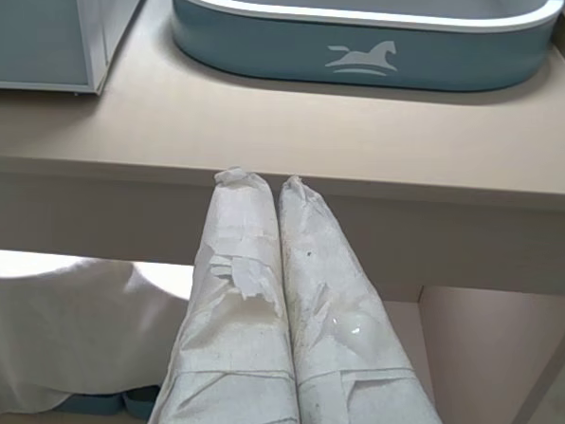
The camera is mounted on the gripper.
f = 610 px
(1) Which is closer to where the photo was taken from, point (2, 9) or the blue-grey tray located at (361, 50)?
Solution: Point (2, 9).
(2) Are the camera and the beige counter located at (143, 136) separated by more than 900 millimeters?
Solution: No.
(3) Along the viewing direction, how far away is point (381, 163), in millimeters?
Solution: 445 millimeters.
